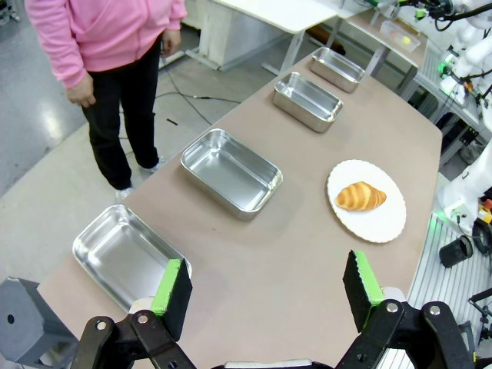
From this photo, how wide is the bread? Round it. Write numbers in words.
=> Seven centimetres
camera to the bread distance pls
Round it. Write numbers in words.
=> Fifty-seven centimetres
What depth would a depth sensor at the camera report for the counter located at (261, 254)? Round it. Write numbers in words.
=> Fifty-one centimetres
